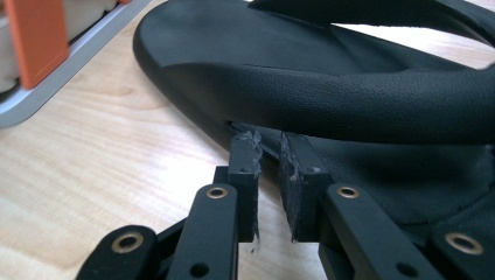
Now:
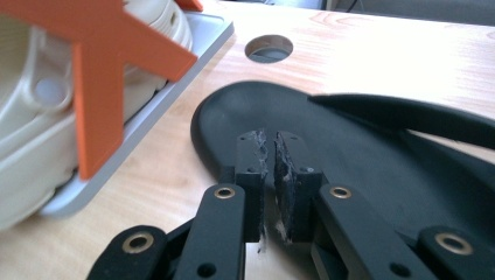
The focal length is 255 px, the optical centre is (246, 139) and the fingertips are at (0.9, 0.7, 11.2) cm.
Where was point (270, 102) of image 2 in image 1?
[213, 11]
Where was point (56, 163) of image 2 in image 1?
out of view
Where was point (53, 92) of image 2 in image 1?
out of view
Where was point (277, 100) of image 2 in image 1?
[219, 9]
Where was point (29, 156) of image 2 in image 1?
out of view
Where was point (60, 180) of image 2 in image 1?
[1, 86]
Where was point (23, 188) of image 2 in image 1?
out of view
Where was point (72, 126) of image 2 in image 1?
[7, 29]
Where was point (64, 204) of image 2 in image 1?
[8, 110]
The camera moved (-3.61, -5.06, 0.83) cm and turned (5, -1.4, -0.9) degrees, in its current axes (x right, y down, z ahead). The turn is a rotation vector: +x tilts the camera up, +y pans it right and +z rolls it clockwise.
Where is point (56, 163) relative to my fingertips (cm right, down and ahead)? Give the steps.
In image 1: out of view, so can't triangulate
Depth ≈ 16.3 cm
Right of the camera ≈ -12.3 cm
Down from the camera ≈ 1.6 cm
Offset = (right, down, depth) - fingertips = (-12.3, 1.6, 16.3) - (0.9, 0.7, 11.2) = (-13.2, 0.9, 5.1) cm
Between the fingers? no
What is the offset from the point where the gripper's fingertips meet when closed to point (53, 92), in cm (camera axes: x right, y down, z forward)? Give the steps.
In image 1: out of view, so can't triangulate
Depth ≈ 15.1 cm
Right of the camera ≈ -11.6 cm
Down from the camera ≈ -2.8 cm
Offset = (right, down, depth) - fingertips = (-11.6, -2.8, 15.1) - (0.9, 0.7, 11.2) = (-12.5, -3.5, 3.9) cm
Between the fingers? no
